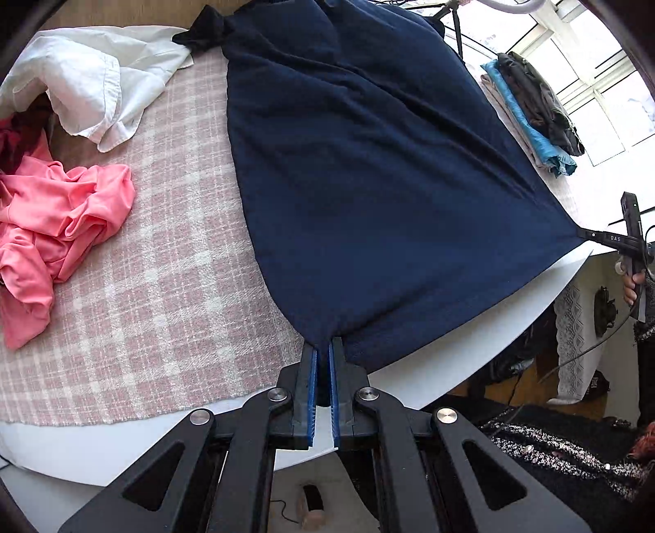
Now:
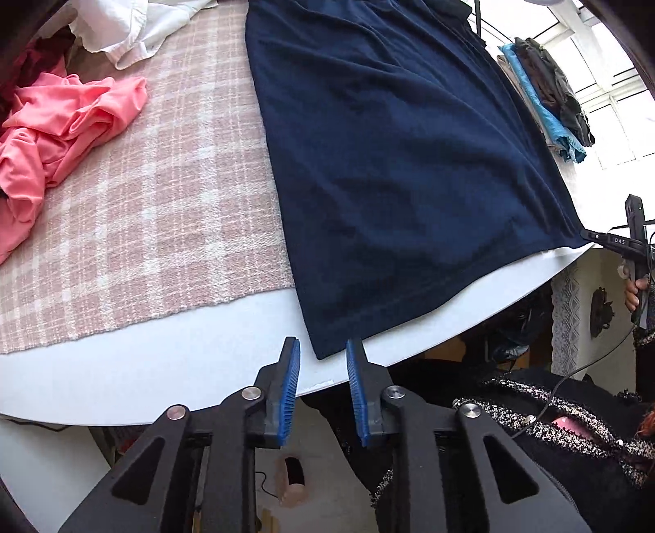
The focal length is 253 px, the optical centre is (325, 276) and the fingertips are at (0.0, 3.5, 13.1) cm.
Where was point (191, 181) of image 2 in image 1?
[193, 289]
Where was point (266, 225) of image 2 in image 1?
[268, 329]
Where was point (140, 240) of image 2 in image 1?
[157, 346]
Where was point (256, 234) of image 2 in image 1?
[260, 338]
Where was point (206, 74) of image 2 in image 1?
[189, 161]
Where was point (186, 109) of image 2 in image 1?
[175, 207]
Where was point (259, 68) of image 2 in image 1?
[241, 152]
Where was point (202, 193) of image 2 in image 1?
[205, 301]
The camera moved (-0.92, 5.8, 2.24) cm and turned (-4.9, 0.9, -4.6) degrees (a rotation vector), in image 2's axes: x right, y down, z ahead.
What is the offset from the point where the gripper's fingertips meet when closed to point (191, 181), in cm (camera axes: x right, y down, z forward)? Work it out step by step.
In image 1: (193, 289)
Lens distortion: too large to triangulate
Depth by eye ≈ 16.2 cm
Right of the camera ≈ -10.1 cm
Down from the camera ≈ -7.2 cm
Offset = (right, down, depth) - fingertips = (-10.1, -7.2, 16.2) - (0.0, 3.5, 13.1) = (-10.1, -10.7, 3.1) cm
Would closing now pinch that exact spot? no
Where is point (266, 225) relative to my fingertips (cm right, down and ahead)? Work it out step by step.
In image 1: (268, 329)
Lens distortion: small
Without the rotation = (268, 329) rotated by (4.9, -0.9, 4.6) degrees = (261, 302)
Parallax in y = 302 - 225 = 77 px
Pixels from centre = 302 - 276 = 26 px
Depth = (focal length × move down - pixels from centre × move ahead) / parallax = (253 × 5.8 - 26 × 2.24) / 77 = (1467.4 - 58.24) / 77 = 1409.16 / 77 = 18.3 cm
Right of the camera ≈ -4.4 cm
Down from the camera ≈ -3.8 cm
Offset = (right, down, depth) - fingertips = (-4.4, -3.8, 18.3) - (0.0, 3.5, 13.1) = (-4.4, -7.3, 5.2) cm
Would closing now pinch that exact spot? no
